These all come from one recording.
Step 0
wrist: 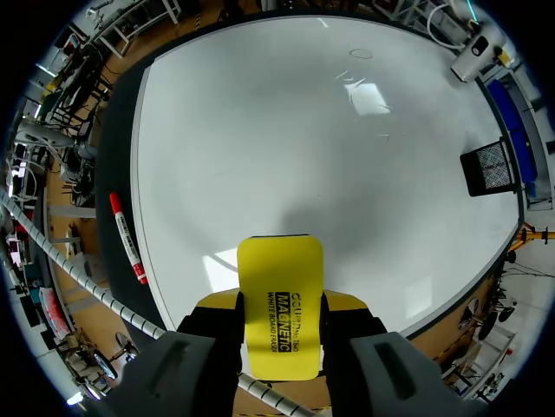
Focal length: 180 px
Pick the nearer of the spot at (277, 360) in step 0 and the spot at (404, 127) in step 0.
The spot at (277, 360) in step 0.

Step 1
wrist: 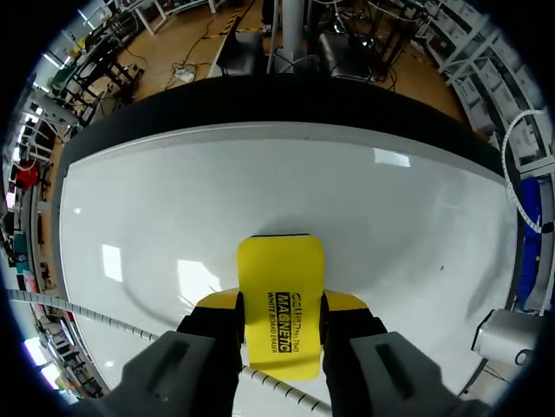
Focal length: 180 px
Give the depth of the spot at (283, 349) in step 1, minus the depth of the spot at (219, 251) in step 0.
-97 mm.

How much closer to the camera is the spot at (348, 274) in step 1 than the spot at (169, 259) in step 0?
61 mm.

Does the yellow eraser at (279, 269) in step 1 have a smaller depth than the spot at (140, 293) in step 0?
Yes.

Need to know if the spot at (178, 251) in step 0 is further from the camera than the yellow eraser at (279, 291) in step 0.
Yes.

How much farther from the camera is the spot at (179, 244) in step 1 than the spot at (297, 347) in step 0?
41 mm.

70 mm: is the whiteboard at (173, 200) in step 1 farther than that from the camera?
Yes.

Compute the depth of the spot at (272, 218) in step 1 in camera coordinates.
Approximately 127 mm.

